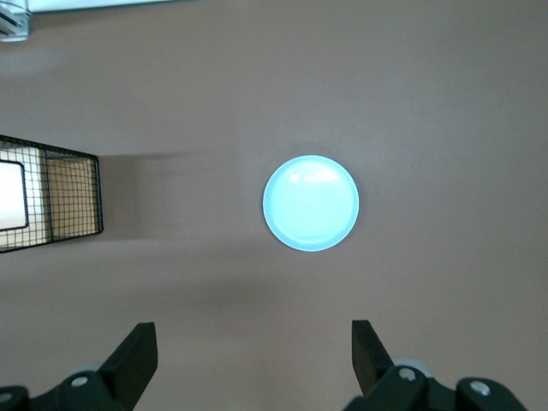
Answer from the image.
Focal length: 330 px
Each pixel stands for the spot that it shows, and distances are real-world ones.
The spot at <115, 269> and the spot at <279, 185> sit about 37.8 cm from each other.
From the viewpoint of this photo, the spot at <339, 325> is 65.9 cm away.
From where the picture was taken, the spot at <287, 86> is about 64.2 cm away.
